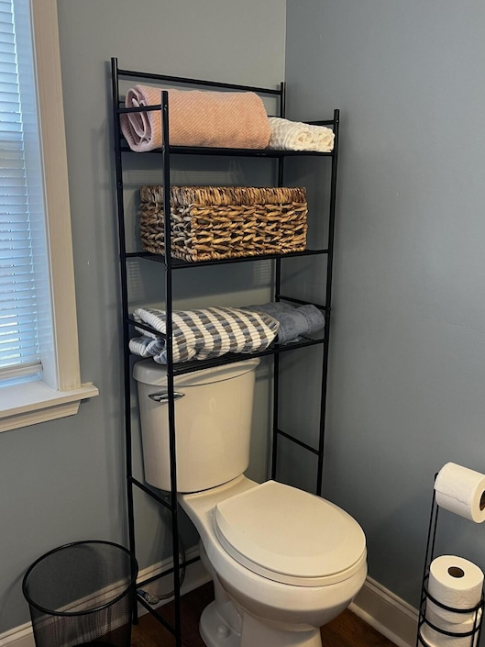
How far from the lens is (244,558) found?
1576mm

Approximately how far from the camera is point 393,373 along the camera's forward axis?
183 centimetres

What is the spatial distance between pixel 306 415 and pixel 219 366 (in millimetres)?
478

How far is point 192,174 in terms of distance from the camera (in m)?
1.90

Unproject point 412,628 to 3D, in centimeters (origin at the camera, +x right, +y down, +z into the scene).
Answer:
(52, 93, 188)

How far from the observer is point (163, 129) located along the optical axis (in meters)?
1.45

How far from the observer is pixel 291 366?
85.9 inches

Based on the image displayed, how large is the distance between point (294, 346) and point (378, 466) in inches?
17.9

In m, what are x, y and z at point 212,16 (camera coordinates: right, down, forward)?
(-0.09, -0.90, 1.82)

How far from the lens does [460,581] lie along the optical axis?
1.57 meters

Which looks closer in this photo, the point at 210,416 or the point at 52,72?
the point at 52,72

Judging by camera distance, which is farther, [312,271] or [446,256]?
[312,271]

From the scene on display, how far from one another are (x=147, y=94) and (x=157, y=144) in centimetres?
13

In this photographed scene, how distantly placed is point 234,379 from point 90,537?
2.14ft

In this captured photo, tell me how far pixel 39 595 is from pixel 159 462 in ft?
1.65

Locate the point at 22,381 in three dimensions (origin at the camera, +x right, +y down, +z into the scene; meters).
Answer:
(-0.63, 0.17, 1.78)

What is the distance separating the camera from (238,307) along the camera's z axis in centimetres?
206

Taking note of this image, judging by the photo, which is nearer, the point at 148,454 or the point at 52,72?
the point at 52,72

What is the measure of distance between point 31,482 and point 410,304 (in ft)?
3.84

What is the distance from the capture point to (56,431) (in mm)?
1747

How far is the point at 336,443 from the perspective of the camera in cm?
206
